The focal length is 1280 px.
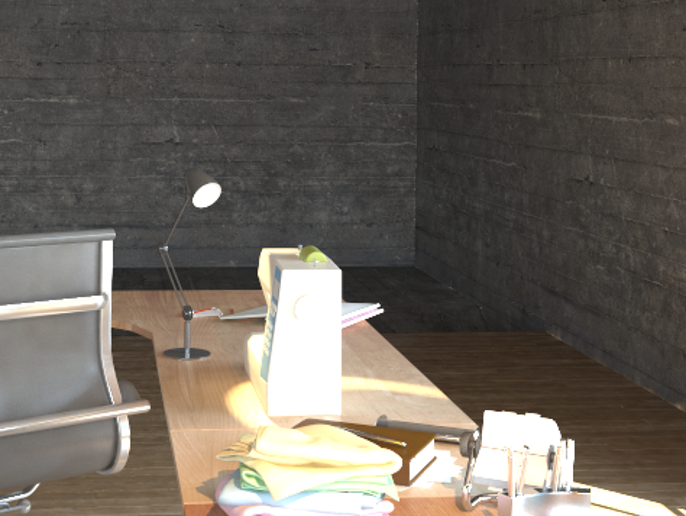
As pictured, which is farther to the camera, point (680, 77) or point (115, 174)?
point (115, 174)

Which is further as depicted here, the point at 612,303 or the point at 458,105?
the point at 458,105

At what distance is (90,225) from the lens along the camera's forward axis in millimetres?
9578

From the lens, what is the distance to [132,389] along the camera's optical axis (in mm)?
2867

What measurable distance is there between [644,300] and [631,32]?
3.96ft

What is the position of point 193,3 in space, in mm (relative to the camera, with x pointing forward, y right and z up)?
(9478, -1131, 1908)

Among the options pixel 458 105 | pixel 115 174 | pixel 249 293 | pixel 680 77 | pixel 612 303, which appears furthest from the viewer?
pixel 115 174

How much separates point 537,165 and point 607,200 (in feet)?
3.29

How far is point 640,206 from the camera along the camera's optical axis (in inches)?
231

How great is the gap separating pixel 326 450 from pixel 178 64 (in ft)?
26.4

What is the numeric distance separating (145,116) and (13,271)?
23.0 feet

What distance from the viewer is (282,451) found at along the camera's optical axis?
1761 mm

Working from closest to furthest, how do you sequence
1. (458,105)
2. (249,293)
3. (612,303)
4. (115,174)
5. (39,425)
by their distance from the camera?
(39,425) < (249,293) < (612,303) < (458,105) < (115,174)

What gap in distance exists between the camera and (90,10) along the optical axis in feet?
30.7

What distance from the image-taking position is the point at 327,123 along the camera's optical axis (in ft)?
32.1

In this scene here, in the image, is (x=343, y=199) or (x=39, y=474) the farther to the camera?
(x=343, y=199)

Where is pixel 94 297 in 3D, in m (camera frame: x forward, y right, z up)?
(2.76, -0.53, -0.08)

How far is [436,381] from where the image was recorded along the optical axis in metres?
5.93

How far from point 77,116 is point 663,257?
5.17 metres

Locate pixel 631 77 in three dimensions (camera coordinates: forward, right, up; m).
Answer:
(5.88, 1.32, 0.83)

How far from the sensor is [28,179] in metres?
9.44

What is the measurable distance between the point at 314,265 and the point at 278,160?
7430 mm

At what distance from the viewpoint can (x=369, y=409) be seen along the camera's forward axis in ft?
8.02
